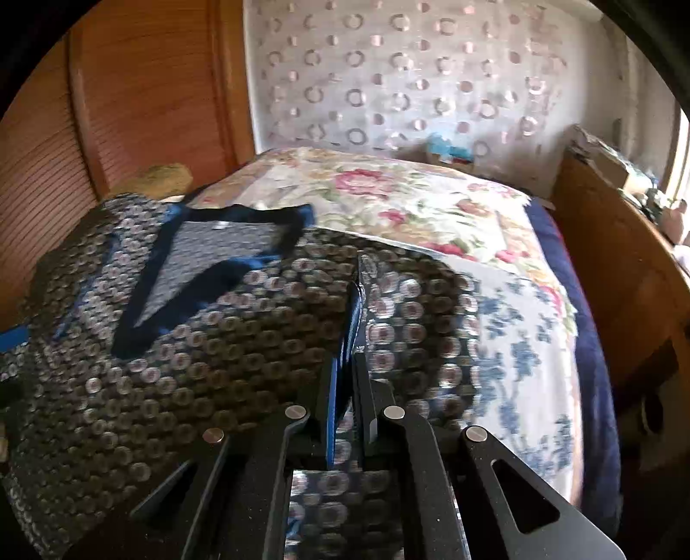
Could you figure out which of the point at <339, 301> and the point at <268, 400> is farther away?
The point at <339, 301>.
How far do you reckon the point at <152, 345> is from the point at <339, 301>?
6.6 inches.
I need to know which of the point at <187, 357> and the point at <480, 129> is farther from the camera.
The point at <480, 129>.
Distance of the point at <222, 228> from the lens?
11.8 inches.
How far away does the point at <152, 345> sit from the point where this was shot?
7.2 inches.
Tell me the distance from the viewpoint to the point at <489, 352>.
7.0 inches.
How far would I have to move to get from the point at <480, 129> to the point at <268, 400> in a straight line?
75.6 inches.
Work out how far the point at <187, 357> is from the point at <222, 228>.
7.1 inches.
